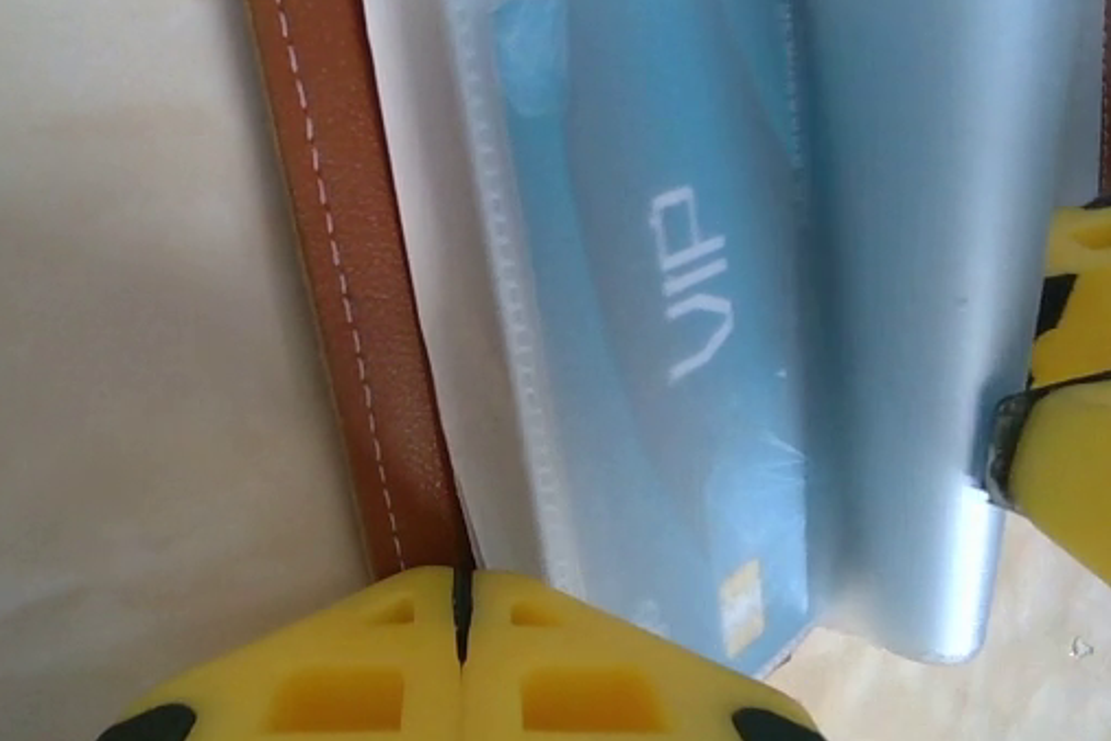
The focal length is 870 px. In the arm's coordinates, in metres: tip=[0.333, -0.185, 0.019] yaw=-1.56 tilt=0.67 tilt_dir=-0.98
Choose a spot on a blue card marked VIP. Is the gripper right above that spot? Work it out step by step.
Blue card marked VIP: pixel (669, 316)
Where the gripper would land: (438, 597)
Gap right in the picture ≈ 0.020 m
Gap up in the picture ≈ 0.032 m
Picture right, in the arm's axes = (cos(yaw), sin(yaw)) = (cos(-1.56), sin(-1.56)) = (0.011, -1.000)
Picture up, in the arm's axes = (-sin(yaw), cos(yaw)) = (1.000, 0.011)
Move = gap right · picture right + gap up · picture up = 0.020 · (0.011, -1.000) + 0.032 · (1.000, 0.011) = (0.032, -0.020) m
Target = tip + move = (0.333, -0.185) + (0.032, -0.020) = (0.365, -0.205) m
Length of the move = √(0.032² + (-0.020)²) = 0.038 m
Lined up (within 0.02 m)? 0.038 ≥ 0.02, so no
